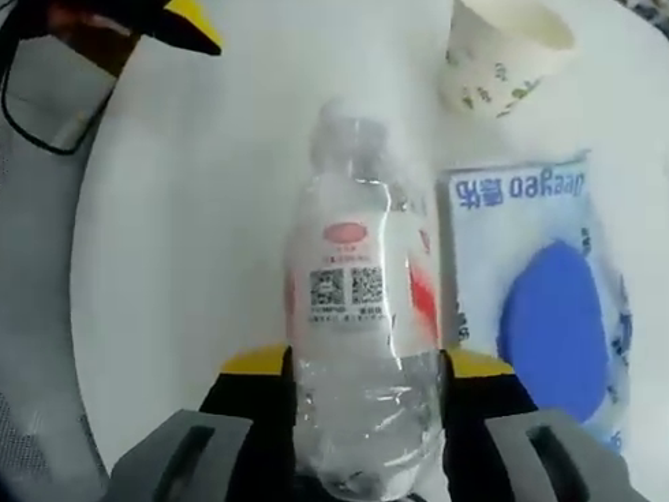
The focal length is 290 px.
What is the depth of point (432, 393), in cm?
8.1
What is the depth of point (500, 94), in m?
0.14
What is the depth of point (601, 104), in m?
0.19
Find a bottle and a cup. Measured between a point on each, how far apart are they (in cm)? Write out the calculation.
Bottle: at (361, 284), depth ~ 8.7 cm
Cup: at (509, 41), depth ~ 10.0 cm
Offset across the image ~ 12.1 cm
Depth offset = 10.0 - 8.7 = 1.3 cm
Straight-line distance = sqrt(offset across the image**2 + depth offset**2) = sqrt(12.1**2 + 1.3**2) = 12.2 cm
